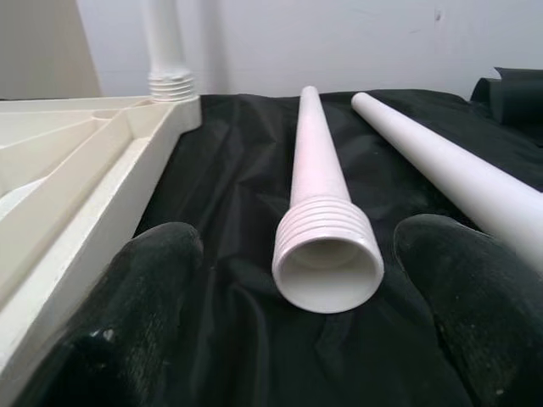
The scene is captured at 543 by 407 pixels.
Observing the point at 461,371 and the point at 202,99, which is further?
the point at 202,99

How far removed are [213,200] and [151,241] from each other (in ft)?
0.604

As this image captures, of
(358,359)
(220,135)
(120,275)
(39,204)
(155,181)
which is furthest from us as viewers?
(220,135)

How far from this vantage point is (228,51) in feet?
1.573

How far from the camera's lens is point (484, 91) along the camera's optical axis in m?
0.451

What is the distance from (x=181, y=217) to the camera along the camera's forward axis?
24.6 centimetres

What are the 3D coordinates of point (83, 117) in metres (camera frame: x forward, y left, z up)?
(0.355, 0.195, 0.085)

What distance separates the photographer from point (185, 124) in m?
0.401

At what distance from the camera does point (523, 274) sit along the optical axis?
6.4cm

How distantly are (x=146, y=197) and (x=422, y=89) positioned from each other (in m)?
0.406

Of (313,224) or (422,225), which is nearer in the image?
(422,225)

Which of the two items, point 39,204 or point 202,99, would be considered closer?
point 39,204

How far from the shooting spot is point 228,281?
0.182m

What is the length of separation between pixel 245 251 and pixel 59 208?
121mm

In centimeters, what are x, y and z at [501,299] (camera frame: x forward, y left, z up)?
(6.2, -4.2, -1.9)

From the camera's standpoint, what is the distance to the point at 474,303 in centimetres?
6.7

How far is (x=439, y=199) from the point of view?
0.255 metres

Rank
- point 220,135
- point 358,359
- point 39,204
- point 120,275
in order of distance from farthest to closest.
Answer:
point 220,135 → point 39,204 → point 358,359 → point 120,275

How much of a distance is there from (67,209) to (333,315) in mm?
180

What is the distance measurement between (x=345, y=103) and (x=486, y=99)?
0.606 ft

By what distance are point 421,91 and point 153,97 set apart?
0.358 meters

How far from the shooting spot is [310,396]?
12.9 cm

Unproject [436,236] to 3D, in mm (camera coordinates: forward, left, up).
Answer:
(83, -41, -9)
